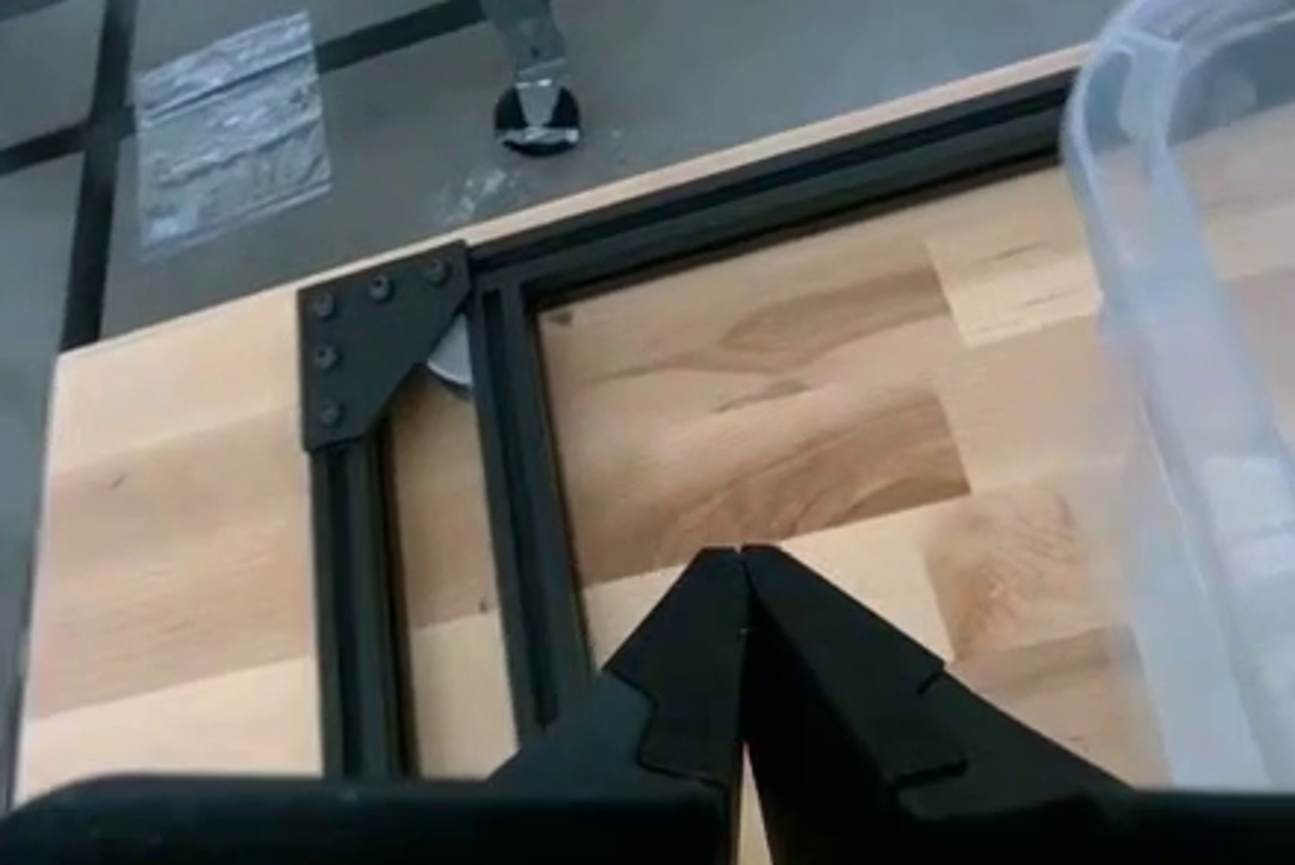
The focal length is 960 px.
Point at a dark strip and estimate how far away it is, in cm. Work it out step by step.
Position in the image: (541, 612)
Edge pixels: (491, 515), (564, 506)
Size in pixels = sqrt((564 - 491)**2 + (515 - 506)**2) = 74 px
True size ~ 2.1 cm
Distance = focal length * true size / size in pixels = 960 * 2.1 / 74 = 27.2 cm
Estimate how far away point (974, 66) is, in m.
1.323
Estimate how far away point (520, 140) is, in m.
1.370
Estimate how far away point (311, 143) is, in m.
1.543
